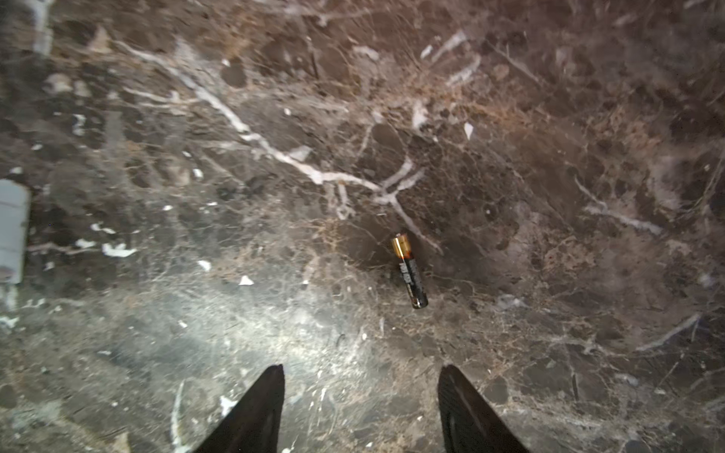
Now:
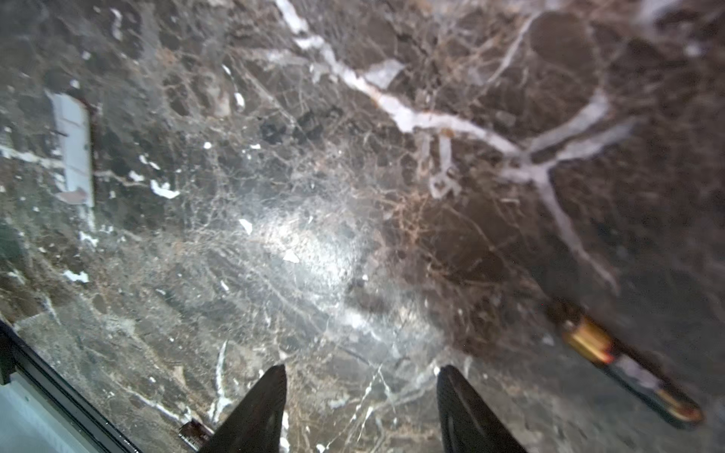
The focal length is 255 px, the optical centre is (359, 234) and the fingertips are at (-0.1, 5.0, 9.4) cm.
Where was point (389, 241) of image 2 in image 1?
[318, 252]
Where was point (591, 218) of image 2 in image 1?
[420, 217]
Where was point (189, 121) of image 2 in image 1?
[150, 191]
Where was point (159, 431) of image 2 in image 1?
out of view
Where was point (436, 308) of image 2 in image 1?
[355, 290]
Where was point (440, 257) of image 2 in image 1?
[352, 255]
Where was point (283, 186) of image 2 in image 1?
[236, 228]
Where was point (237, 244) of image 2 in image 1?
[196, 282]
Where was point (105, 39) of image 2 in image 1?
[64, 134]
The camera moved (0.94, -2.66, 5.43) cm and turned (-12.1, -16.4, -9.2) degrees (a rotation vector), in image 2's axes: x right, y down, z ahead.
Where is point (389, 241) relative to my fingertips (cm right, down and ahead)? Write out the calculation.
In image 1: (318, 252)
Lens distortion: small
Corrected for the turn = (318, 252) rotated by (12.1, 16.4, 9.2) degrees = (393, 197)
Parallax in y = 197 - 241 = -44 px
Pixels from centre = 197 - 234 = -37 px
Depth = (focal length * move down - pixels from centre * move ahead) / parallax = (255 * (-2.66) - (-37) * 5.43) / (-44) = (-678.3 - (-200.91)) / (-44) = -477.39 / (-44) = 10.8 cm
Right of the camera = (x - centre x) * depth / focal length = (389 - 359) * 10.8 / 255 = 1.3 cm
Down from the camera = (y - centre y) * depth / focal length = (241 - 234) * 10.8 / 255 = 0.3 cm
Offset = (right, down, depth) - fingertips = (1.3, 0.3, 10.8) - (-0.1, 5.0, 9.4) = (1.4, -4.7, 1.4) cm
Between the fingers? no
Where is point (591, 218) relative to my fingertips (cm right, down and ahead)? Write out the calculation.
In image 1: (420, 217)
Lens distortion: small
Corrected for the turn = (420, 217) rotated by (12.1, 16.4, 9.2) degrees = (516, 174)
Parallax in x = 516 - 591 = -75 px
Pixels from centre = 516 - 359 = 157 px
Depth = (focal length * move right - pixels from centre * move ahead) / parallax = (255 * 0.94 - 157 * 5.43) / (-75) = (239.7 - 852.51) / (-75) = -612.81 / (-75) = 8.2 cm
Right of the camera = (x - centre x) * depth / focal length = (591 - 359) * 8.2 / 255 = 7.5 cm
Down from the camera = (y - centre y) * depth / focal length = (218 - 234) * 8.2 / 255 = -0.5 cm
Offset = (right, down, depth) - fingertips = (7.5, -0.5, 8.2) - (-0.1, 5.0, 9.4) = (7.6, -5.5, -1.2) cm
Between the fingers? no
